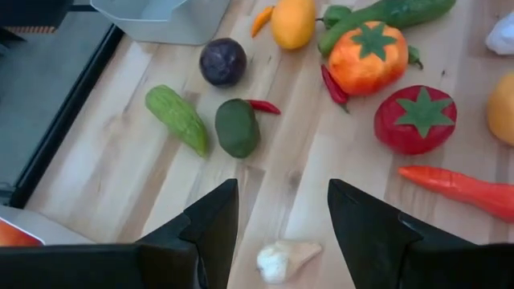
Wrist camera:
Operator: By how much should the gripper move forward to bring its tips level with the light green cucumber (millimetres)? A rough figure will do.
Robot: 225
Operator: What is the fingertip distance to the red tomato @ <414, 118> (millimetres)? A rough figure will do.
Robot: 178
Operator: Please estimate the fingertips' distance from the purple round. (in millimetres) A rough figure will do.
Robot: 268
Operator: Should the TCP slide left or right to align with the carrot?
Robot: right
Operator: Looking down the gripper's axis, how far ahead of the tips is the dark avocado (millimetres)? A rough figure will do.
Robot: 193
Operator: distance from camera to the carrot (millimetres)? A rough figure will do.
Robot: 230
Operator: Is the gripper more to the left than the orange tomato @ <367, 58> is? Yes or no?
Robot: yes
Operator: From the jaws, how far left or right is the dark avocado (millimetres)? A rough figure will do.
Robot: 36 left
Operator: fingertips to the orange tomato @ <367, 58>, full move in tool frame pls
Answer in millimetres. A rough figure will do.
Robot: 100 right, 51 up and 185 forward
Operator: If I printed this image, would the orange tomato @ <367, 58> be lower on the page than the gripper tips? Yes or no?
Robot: no
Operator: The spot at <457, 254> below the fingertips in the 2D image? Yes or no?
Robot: yes
